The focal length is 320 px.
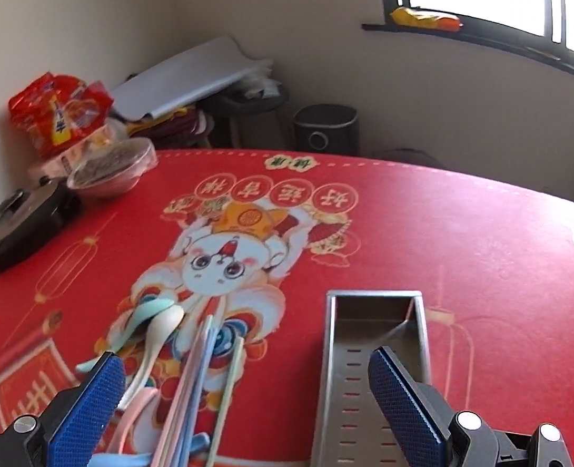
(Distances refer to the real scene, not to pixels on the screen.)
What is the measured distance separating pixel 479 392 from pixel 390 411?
0.788 ft

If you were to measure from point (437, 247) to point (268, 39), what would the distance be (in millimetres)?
1109

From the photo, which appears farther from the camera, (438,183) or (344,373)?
(438,183)

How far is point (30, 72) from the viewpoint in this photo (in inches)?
24.68

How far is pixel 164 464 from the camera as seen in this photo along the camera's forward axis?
0.22 meters

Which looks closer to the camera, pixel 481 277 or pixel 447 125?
pixel 481 277

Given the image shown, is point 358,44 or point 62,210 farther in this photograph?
point 358,44

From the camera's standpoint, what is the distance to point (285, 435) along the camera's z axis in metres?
0.25

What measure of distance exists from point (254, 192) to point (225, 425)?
37.7 centimetres

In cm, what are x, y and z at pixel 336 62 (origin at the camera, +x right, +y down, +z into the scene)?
(20.7, -65.7, 112.3)

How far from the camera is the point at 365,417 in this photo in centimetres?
25.5

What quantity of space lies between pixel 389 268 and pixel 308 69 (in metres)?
1.05

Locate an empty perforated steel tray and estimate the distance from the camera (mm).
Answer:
(365, 426), 249 mm

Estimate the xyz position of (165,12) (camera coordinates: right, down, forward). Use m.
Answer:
(-0.471, -0.963, 1.087)

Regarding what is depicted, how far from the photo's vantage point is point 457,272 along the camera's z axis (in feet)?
1.22

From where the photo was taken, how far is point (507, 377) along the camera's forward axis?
0.846ft

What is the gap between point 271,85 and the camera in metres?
1.06

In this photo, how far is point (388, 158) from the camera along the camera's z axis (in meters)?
1.25
